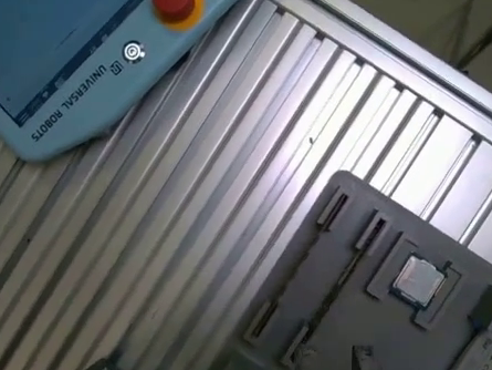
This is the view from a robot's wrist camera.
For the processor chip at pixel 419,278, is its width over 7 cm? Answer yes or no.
no
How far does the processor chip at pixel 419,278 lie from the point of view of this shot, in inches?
The processor chip at pixel 419,278 is at a depth of 14 in.
